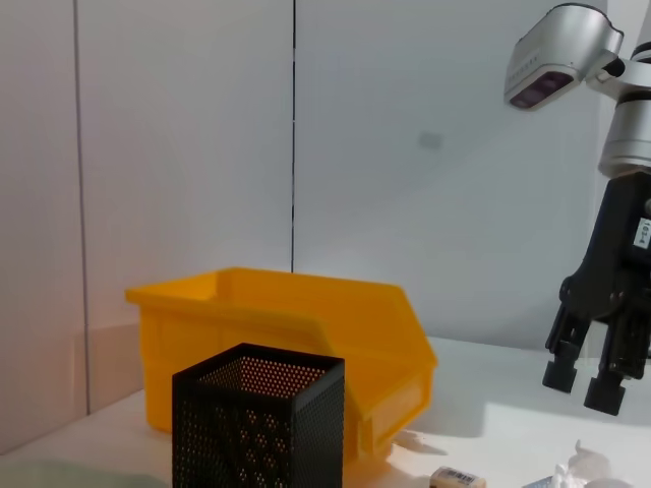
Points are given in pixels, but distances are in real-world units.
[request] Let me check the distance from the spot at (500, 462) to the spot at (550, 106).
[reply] The distance is about 46.8 cm.
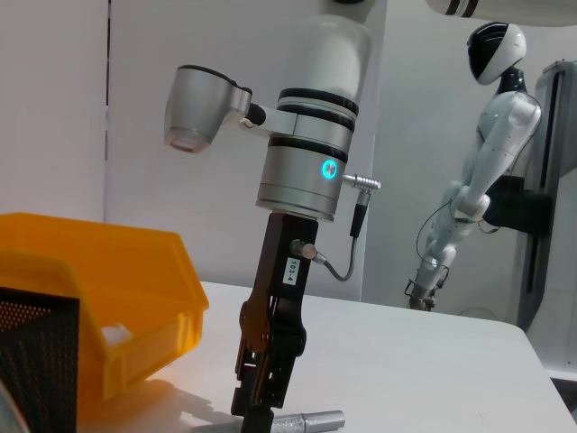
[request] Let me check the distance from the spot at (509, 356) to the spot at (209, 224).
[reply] The distance is about 44.8 cm.
